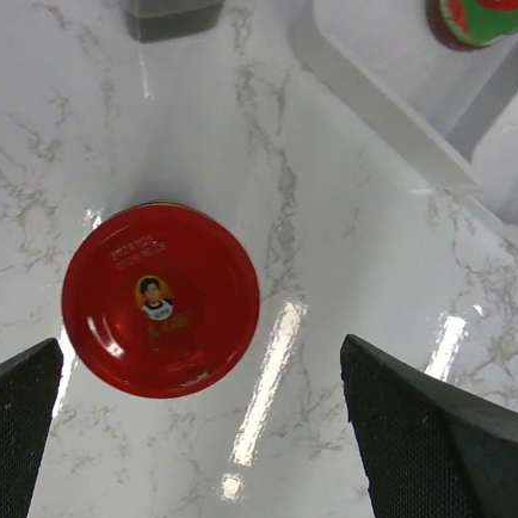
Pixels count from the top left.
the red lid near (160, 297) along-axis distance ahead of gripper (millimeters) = 14
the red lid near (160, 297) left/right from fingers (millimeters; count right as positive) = -12
